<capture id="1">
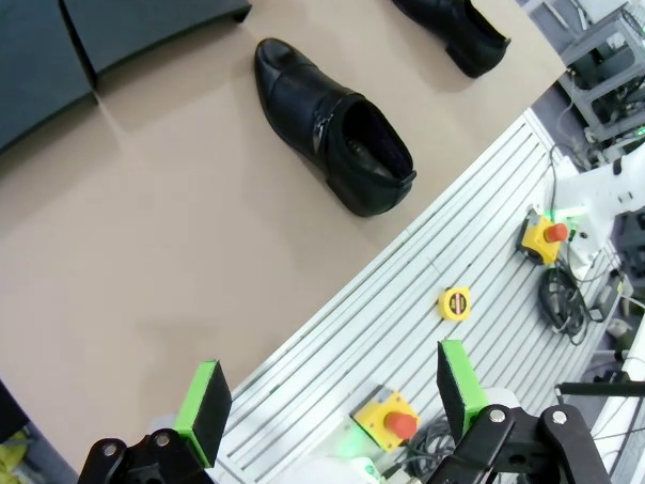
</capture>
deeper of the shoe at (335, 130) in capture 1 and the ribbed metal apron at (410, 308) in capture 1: The ribbed metal apron.
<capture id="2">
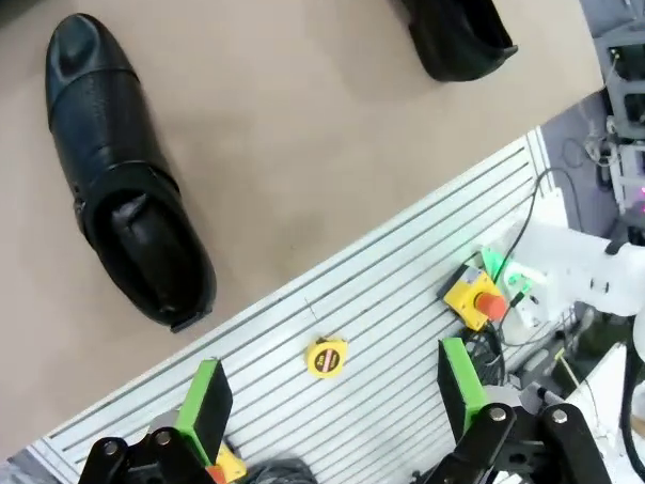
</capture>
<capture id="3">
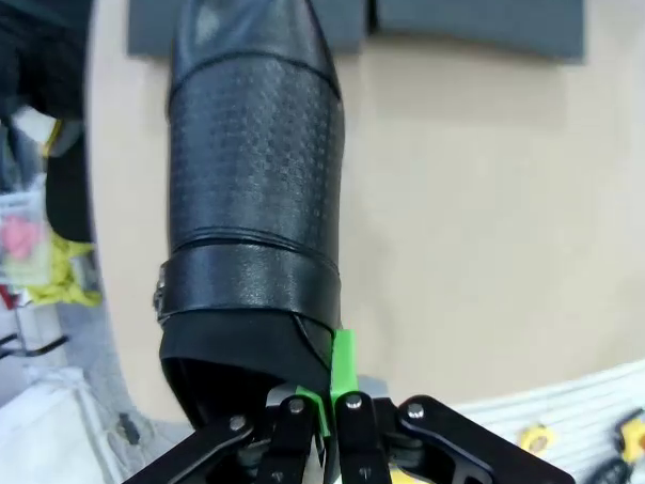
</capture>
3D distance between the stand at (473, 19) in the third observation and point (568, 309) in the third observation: 32.5 cm.
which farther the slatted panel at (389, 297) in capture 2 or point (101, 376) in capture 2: The slatted panel at (389, 297) in capture 2.
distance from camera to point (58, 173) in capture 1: 37.8 cm.
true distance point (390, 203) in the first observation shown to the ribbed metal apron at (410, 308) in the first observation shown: 26.8 cm.
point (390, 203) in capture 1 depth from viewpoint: 43.9 cm.
